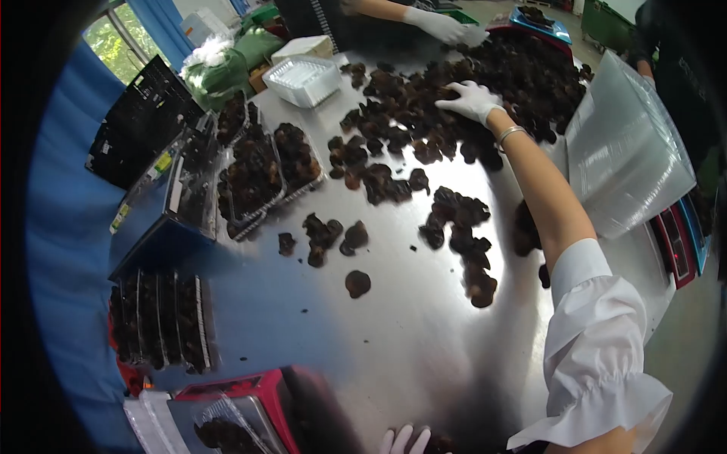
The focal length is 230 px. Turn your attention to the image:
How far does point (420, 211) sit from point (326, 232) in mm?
153

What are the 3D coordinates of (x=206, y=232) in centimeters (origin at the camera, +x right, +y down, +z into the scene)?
(-38.6, 0.4, 41.0)

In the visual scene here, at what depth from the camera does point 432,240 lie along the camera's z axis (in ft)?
1.091

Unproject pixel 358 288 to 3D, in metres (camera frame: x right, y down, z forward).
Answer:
(-0.033, 0.085, 0.333)

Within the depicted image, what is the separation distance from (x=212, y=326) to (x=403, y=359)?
395 mm

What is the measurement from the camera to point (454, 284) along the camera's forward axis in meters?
0.313

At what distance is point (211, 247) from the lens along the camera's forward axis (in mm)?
427

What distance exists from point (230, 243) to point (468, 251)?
454 mm

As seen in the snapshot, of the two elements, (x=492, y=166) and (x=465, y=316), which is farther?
(x=492, y=166)

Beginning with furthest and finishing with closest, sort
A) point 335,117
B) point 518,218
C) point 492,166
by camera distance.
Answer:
1. point 335,117
2. point 492,166
3. point 518,218

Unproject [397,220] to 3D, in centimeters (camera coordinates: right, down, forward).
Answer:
(2.7, -1.6, 36.5)

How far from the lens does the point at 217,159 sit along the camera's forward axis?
0.513m

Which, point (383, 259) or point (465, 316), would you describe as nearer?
point (465, 316)

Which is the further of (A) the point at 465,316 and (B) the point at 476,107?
(B) the point at 476,107

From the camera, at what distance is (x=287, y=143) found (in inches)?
16.44

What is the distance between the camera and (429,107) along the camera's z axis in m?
0.408

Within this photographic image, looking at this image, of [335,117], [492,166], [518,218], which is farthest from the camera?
[335,117]

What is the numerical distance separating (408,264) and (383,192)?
12.2 cm

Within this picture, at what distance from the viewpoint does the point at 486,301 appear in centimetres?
28.9

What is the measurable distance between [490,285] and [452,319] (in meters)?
0.071

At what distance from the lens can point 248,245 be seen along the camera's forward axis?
1.338 feet

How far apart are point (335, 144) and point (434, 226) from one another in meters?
0.251

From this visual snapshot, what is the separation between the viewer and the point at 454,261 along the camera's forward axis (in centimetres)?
32.4
